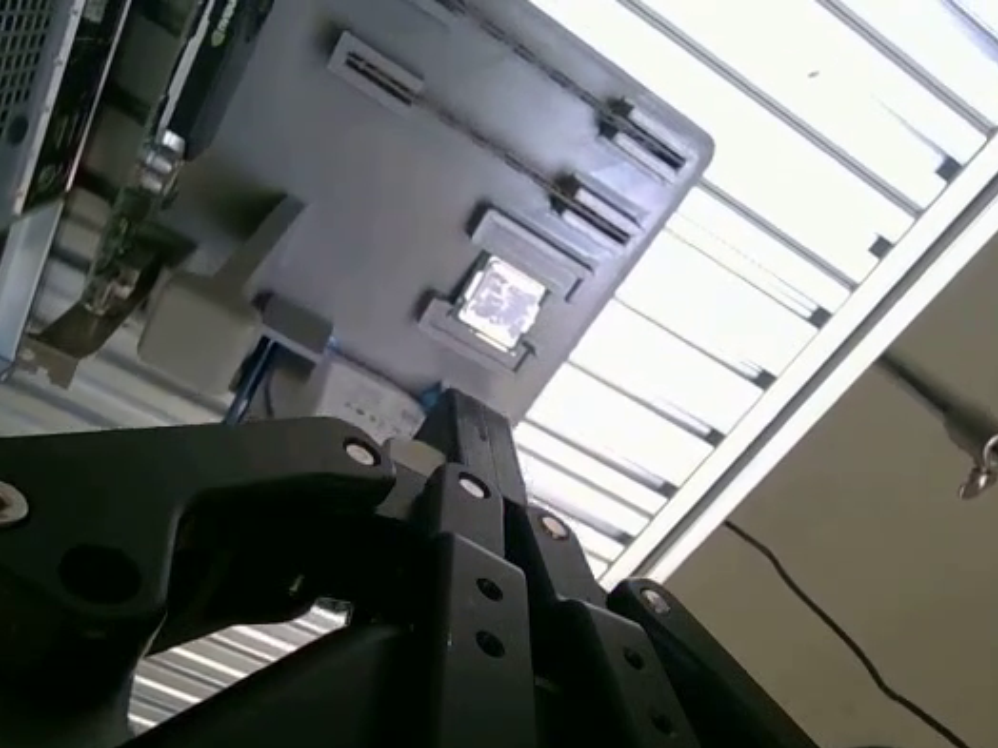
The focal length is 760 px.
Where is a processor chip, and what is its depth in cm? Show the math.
Location: (503, 299)
Edges: (482, 336), (520, 270)
Apparent span = sqrt((520 - 482)**2 + (336 - 270)**2) = 76 px
True span ~ 3.5 cm
Depth = focal length * true span / apparent span = 760 * 3.5 / 76 = 35.0 cm
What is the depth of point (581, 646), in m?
0.09
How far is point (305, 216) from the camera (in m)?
0.34
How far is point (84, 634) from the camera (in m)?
0.06
